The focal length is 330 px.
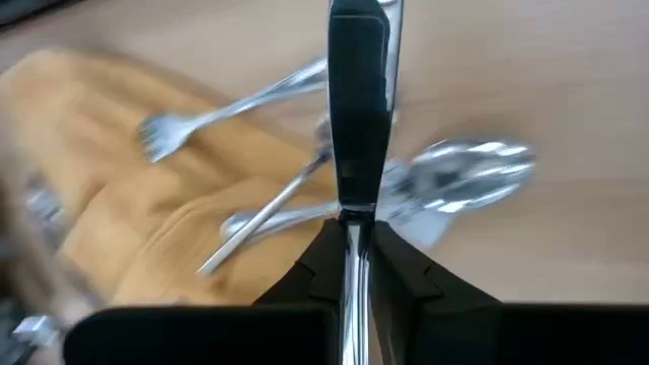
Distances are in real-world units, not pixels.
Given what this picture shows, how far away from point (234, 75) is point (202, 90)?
3.1 centimetres

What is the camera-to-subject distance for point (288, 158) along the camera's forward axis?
210 millimetres

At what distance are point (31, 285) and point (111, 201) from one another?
0.322m

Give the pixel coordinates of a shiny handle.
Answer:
(354,289)

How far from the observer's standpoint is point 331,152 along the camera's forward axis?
199mm

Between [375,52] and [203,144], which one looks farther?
[203,144]

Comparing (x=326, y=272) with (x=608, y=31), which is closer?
(x=326, y=272)

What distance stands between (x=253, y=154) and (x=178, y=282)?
0.357ft

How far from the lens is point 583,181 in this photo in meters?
0.171

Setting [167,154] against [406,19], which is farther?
[167,154]

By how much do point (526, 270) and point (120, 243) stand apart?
0.954 ft

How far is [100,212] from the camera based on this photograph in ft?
0.868

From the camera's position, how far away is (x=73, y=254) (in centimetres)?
28.8

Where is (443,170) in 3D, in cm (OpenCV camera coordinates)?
(6.5, -0.6, 17.8)

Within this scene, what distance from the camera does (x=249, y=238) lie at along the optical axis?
0.224 m

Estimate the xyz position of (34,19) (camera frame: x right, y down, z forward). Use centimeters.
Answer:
(-23.8, -13.5, 27.1)

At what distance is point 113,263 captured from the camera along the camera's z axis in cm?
26.6

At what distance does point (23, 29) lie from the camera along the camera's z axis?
0.914 feet
